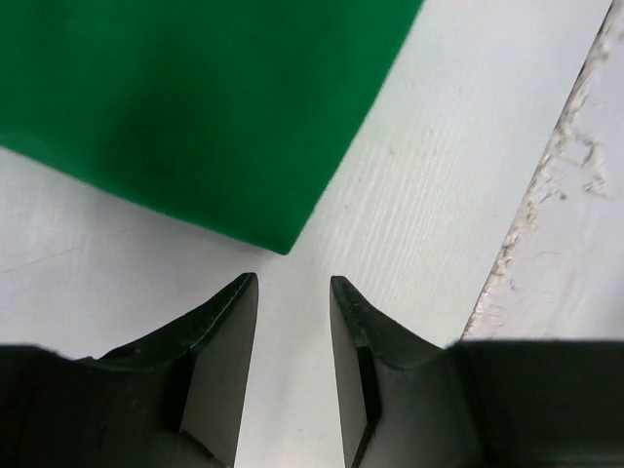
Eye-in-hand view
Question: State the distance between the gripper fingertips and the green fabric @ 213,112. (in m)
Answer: Distance is 0.072 m.

